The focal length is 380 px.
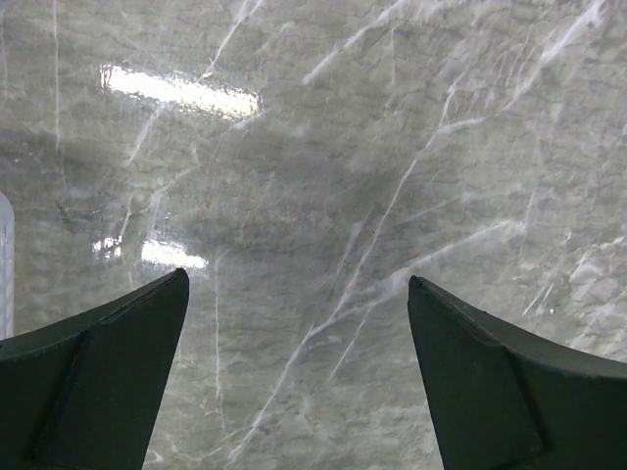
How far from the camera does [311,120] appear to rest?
0.211m

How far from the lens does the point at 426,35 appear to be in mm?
210

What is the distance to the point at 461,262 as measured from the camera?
0.814ft

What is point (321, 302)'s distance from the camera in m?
0.239

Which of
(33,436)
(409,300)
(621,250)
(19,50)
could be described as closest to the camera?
(33,436)

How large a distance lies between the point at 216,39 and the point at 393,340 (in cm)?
20.7

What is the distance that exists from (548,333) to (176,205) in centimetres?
26.7

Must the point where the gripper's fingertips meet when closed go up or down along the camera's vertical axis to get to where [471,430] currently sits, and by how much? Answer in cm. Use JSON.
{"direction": "down", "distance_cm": 2.8}

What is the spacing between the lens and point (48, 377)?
0.072m

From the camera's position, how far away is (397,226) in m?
0.235

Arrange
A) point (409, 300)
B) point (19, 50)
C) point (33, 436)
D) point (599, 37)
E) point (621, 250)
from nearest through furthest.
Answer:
point (33, 436) < point (409, 300) < point (19, 50) < point (599, 37) < point (621, 250)

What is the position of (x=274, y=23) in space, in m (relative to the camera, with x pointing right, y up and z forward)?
(-0.019, 0.111, 0.196)

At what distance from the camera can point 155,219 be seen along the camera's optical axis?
0.693ft

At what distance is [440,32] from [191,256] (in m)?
0.187

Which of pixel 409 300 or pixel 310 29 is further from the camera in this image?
pixel 310 29

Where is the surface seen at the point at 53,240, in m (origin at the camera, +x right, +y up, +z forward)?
(-0.140, -0.002, 0.205)

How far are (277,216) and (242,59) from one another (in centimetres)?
8.6

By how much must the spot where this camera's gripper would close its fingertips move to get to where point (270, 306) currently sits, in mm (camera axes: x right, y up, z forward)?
(-19, -25, 85)

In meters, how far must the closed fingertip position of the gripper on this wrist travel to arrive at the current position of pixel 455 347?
0.066

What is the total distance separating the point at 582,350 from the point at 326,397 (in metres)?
0.195

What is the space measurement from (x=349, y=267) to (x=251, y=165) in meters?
0.085

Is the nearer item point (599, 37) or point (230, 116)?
point (230, 116)

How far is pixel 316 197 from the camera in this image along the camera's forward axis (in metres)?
0.222

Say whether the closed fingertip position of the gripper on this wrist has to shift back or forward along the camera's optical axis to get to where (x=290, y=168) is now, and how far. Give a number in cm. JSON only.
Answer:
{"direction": "forward", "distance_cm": 6.7}

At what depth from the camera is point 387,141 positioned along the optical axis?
22.1 cm

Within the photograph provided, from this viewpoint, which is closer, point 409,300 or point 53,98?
point 409,300

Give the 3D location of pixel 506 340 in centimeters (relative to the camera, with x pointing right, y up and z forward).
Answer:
(4.3, -2.3, 8.4)
